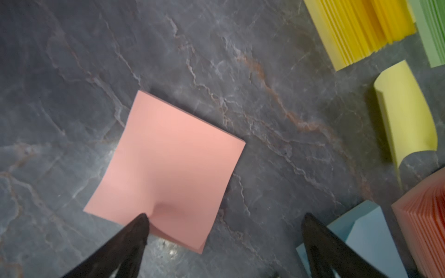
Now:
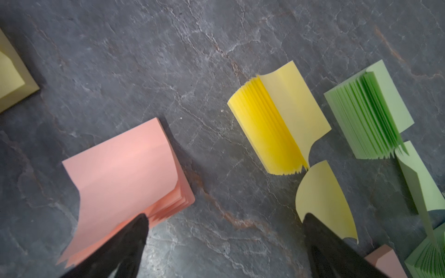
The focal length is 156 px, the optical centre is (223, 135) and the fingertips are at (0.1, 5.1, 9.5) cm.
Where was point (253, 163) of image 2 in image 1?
[321, 58]
